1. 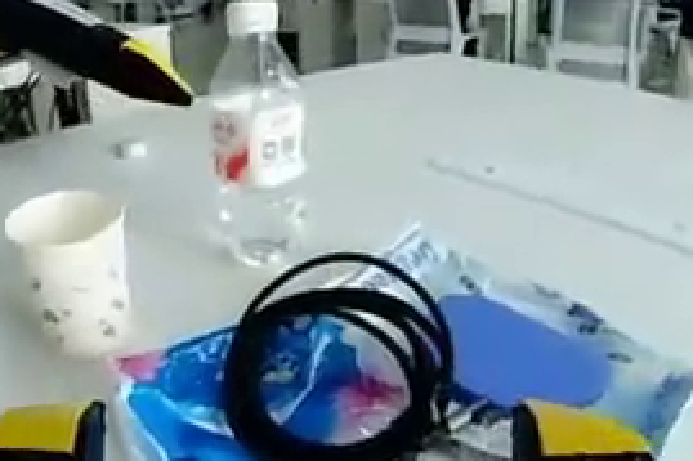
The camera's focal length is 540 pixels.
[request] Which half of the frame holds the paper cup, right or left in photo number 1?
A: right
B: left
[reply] B
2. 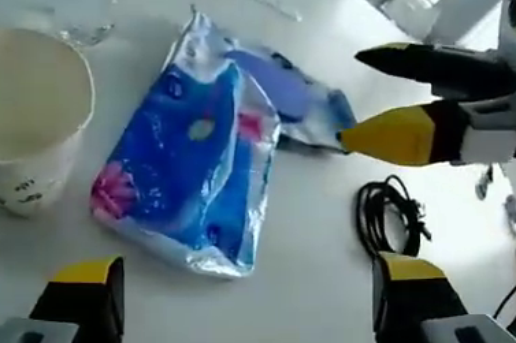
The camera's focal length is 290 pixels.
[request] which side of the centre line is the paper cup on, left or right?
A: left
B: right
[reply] A
